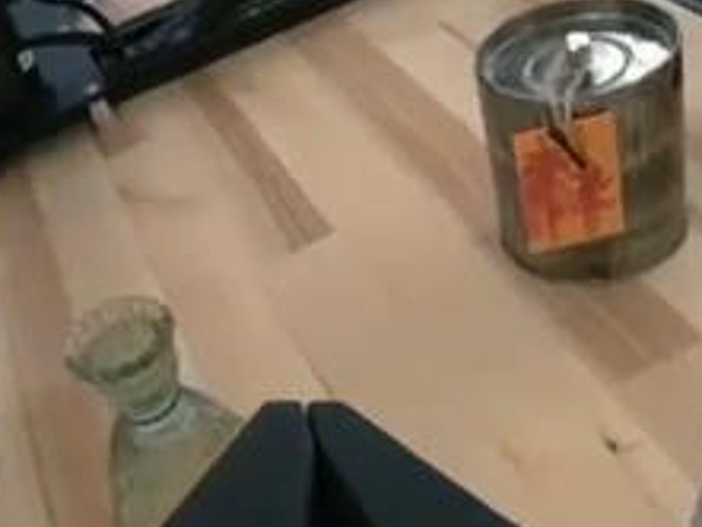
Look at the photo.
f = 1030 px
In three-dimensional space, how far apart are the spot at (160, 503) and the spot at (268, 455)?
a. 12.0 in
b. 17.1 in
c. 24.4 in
a
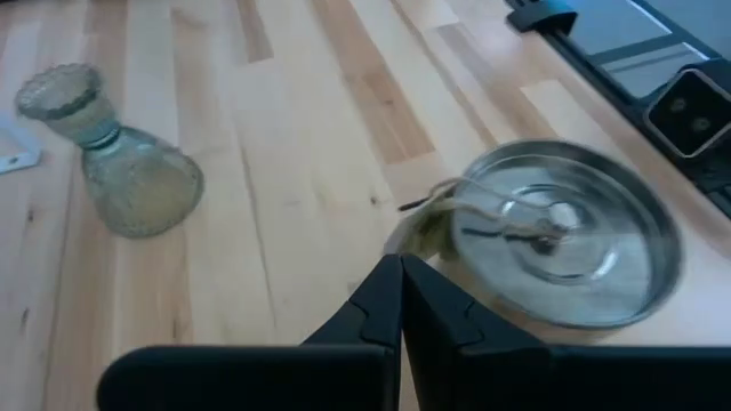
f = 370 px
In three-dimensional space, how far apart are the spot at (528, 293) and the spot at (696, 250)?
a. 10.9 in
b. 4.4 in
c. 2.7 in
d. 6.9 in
d
